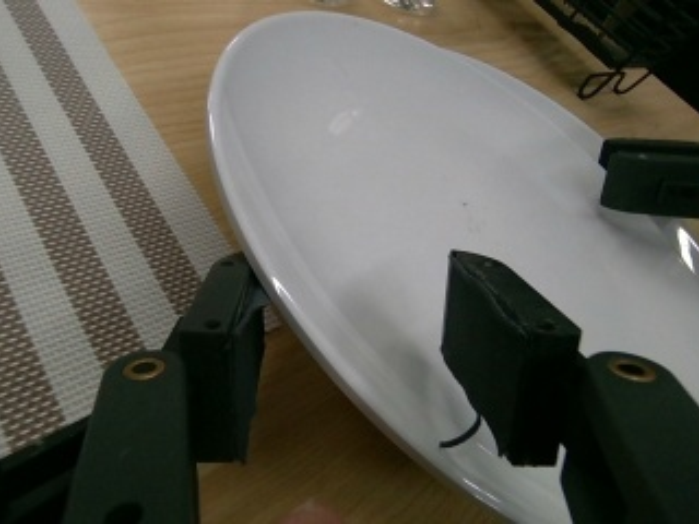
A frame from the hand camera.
Estimate how far from the lens the surface at [538, 249] is. Report lengths in meters. Just the number.

0.189

please estimate depth for the surface at [285, 295]
Report lengths in meters. Just the number.

0.084

How far does the camera sit from the surface at [243, 90]? Report lengths in meters. Just the number.

0.130

How far from the camera would you say the surface at [636, 156] is? Report lengths in meters. Just the number.

0.199

Looking at this photo, is the surface at [344, 280] farther from the camera than the surface at [636, 164]? Return a boolean.

False

How far into the scene is the surface at [291, 258], counting from the camera? Report lengths in meters. Just the number.

0.100

